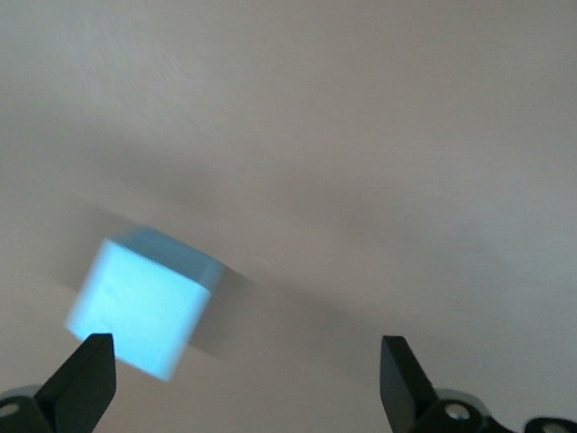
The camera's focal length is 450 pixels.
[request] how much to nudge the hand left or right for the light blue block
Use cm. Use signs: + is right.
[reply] -6.1
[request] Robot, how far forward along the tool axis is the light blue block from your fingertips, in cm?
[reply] 8.9
